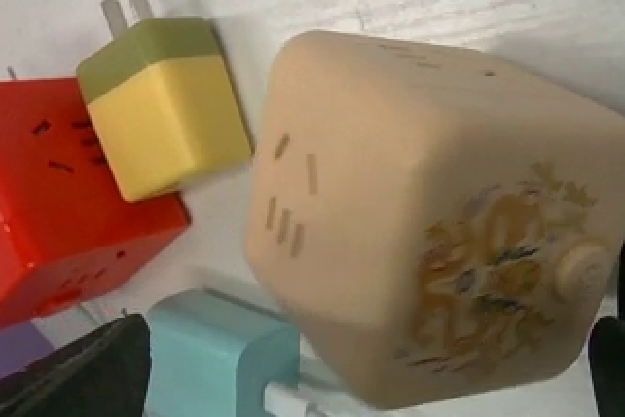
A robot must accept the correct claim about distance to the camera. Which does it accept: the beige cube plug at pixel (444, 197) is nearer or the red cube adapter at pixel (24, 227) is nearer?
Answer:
the beige cube plug is nearer
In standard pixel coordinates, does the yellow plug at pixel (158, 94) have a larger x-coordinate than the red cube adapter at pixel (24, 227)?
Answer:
yes
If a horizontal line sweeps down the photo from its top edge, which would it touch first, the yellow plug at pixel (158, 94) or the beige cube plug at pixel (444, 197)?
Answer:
the yellow plug
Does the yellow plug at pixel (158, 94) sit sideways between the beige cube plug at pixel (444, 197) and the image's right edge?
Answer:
no
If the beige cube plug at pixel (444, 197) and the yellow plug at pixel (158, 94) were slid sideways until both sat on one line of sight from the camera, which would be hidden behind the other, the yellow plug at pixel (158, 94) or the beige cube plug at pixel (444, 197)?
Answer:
the yellow plug
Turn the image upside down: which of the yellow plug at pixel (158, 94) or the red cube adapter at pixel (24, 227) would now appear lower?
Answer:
the yellow plug
